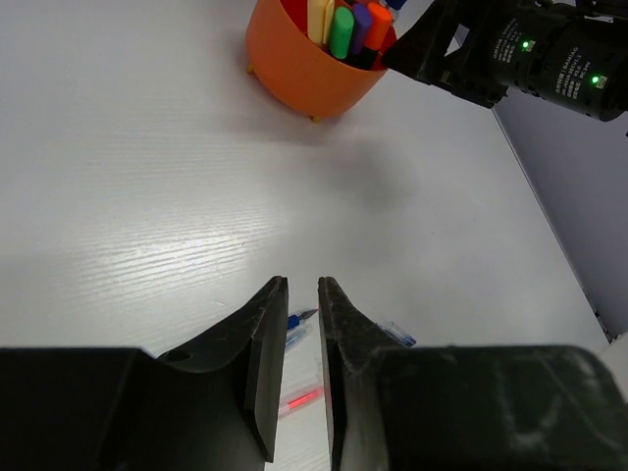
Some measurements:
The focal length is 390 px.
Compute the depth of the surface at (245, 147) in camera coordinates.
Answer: I'd estimate 37.7 centimetres.
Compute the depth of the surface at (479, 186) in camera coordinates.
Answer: I'd estimate 56.6 centimetres.
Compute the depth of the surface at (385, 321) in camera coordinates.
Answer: I'd estimate 38.3 centimetres.
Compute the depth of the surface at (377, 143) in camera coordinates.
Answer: I'd estimate 48.4 centimetres.
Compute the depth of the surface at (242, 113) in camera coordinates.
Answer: I'd estimate 39.3 centimetres.
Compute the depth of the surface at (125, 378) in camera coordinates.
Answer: I'd estimate 3.4 centimetres.
